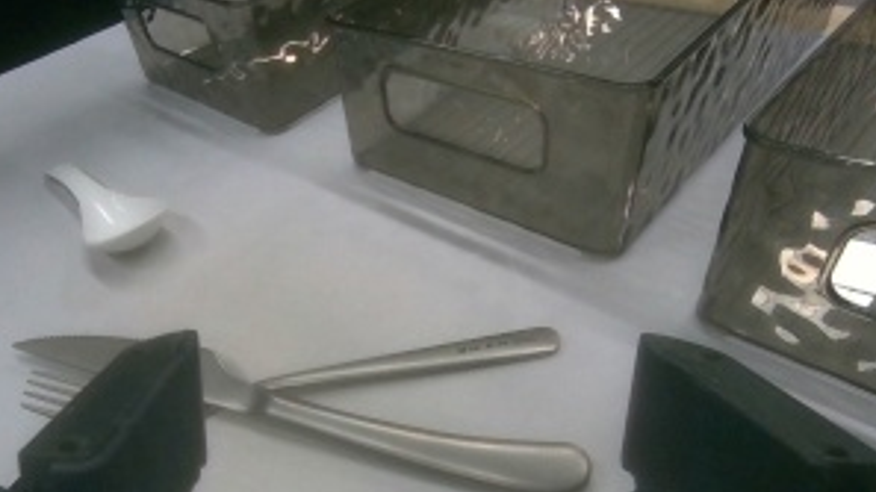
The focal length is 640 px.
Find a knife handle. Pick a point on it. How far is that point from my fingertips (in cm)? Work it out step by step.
Where the fingertips would meet: pixel (406, 364), depth ≈ 11.2 cm
Knife handle: pixel (532, 466), depth ≈ 20.0 cm
Forward = object depth - fingertip depth = 20.0 - 11.2 = 8.8 cm
Right of the fingertips ≈ 4.6 cm
Down from the fingertips ≈ 3.7 cm
Total distance = sqrt(forward^2 + right^2 + down^2) = sqrt(8.8^2 + 4.6^2 + 3.7^2) = 10.6 cm
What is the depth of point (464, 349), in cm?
24.0
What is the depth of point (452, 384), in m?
0.232
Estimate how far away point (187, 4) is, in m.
0.352
